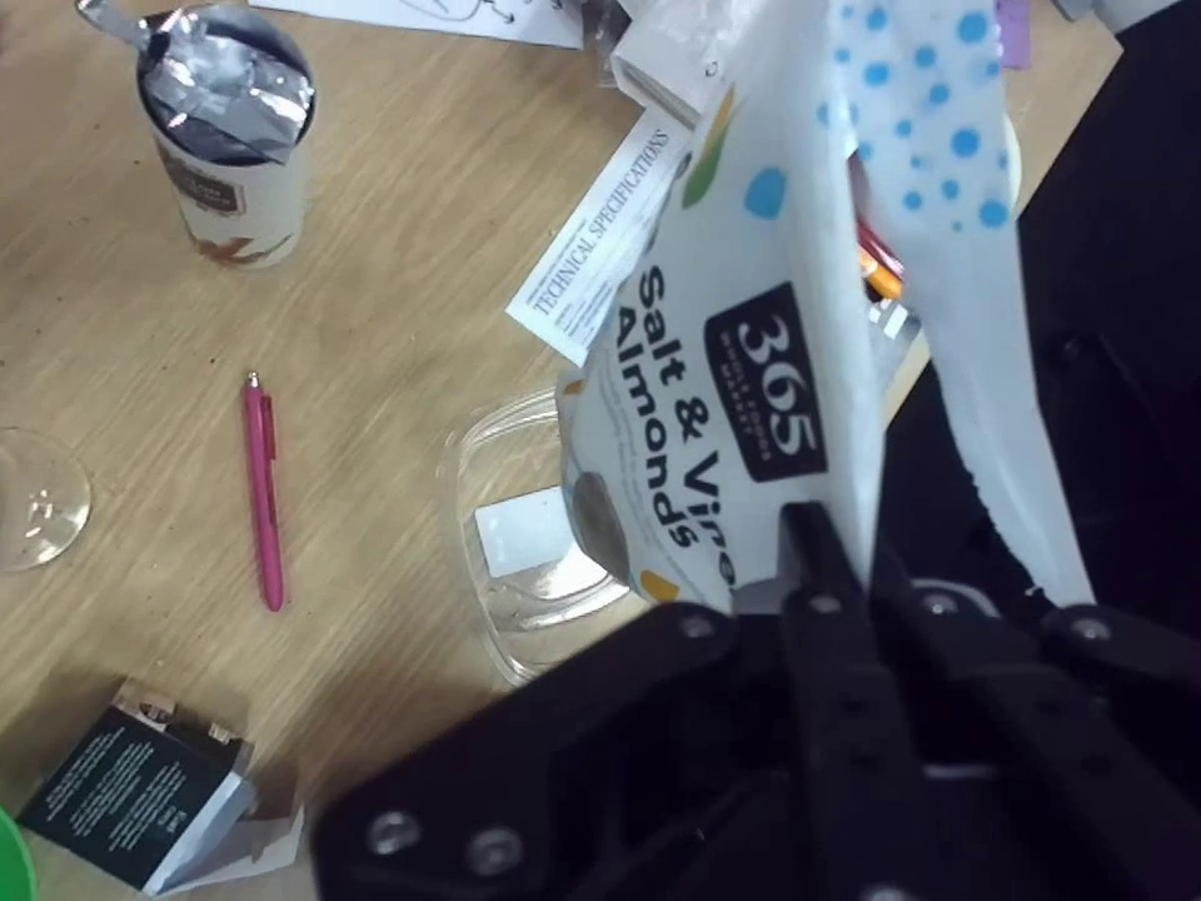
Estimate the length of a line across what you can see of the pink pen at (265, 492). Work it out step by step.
Physical span ≈ 14.1 cm
Endpoints: (255, 372), (275, 611)
Apparent span = sqrt((275 - 255)^2 + (611 - 372)^2) = 240 px
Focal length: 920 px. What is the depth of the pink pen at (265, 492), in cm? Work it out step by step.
Depth = focal length * physical span / apparent span = 920 * 14.1 / 240 = 54.0 cm
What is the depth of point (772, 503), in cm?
17.2
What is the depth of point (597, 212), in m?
0.628
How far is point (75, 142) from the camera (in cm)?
51.3
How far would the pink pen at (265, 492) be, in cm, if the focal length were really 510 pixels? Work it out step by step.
Depth = focal length * physical span / apparent span = 510 * 14.1 / 240 = 30.0 cm
